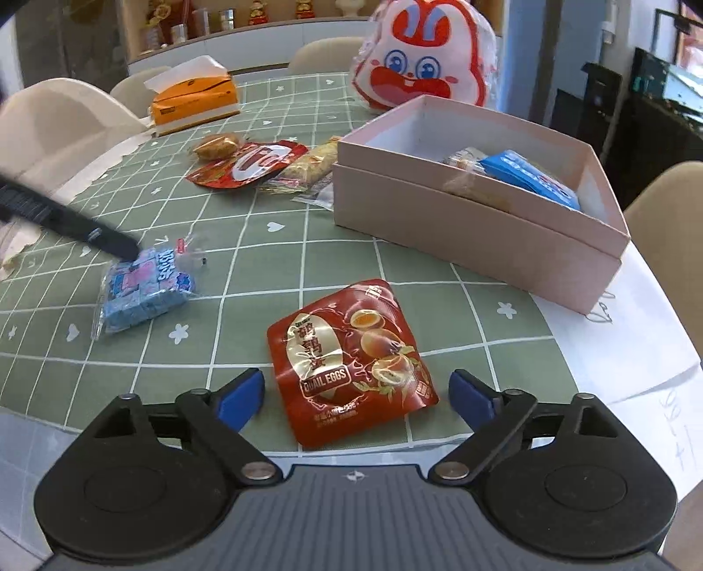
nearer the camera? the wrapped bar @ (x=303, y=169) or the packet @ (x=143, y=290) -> The packet is closest.
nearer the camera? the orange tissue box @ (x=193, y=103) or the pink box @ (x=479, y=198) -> The pink box is closest.
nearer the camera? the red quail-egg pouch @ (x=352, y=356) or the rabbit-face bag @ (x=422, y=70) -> The red quail-egg pouch is closest.
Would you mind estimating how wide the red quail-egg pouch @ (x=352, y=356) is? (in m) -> About 0.071 metres.
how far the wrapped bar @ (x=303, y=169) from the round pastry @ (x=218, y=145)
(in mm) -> 149 millimetres or so.
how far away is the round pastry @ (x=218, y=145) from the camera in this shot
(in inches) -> Estimated at 13.4 inches.
